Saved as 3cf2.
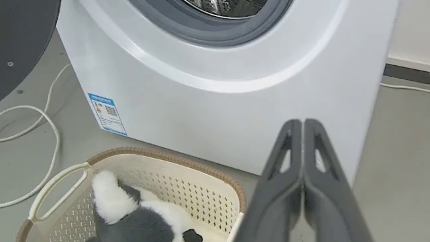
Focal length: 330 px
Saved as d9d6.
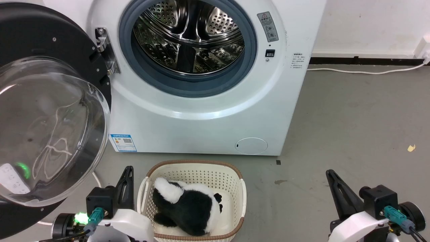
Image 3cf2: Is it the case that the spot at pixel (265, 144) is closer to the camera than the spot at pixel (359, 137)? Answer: No
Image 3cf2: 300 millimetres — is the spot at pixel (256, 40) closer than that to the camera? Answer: No
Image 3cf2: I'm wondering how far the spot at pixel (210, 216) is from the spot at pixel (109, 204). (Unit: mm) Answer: 173 millimetres
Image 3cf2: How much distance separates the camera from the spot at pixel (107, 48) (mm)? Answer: 660 millimetres
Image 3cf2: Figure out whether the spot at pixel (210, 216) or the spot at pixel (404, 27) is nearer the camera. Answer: The spot at pixel (210, 216)
